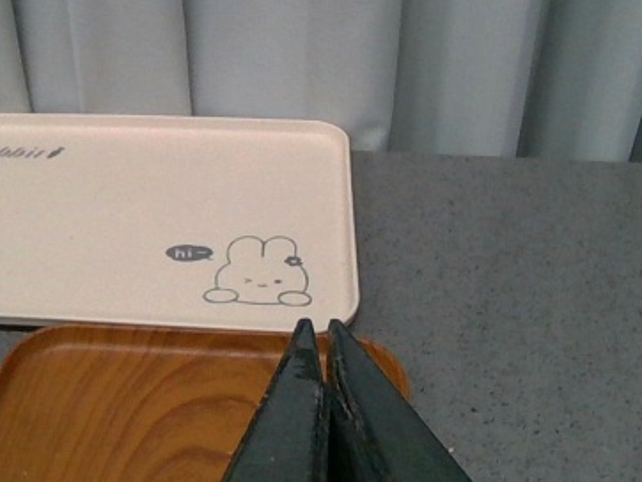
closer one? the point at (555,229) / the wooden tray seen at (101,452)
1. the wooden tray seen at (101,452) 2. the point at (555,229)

1

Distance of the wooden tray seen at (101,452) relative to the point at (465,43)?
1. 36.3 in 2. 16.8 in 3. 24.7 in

2

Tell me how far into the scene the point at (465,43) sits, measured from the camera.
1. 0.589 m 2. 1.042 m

1

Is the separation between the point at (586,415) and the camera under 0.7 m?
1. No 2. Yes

2

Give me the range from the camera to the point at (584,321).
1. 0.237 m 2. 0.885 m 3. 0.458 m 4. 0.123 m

3

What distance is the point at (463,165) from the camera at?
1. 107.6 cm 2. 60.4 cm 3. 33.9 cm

2

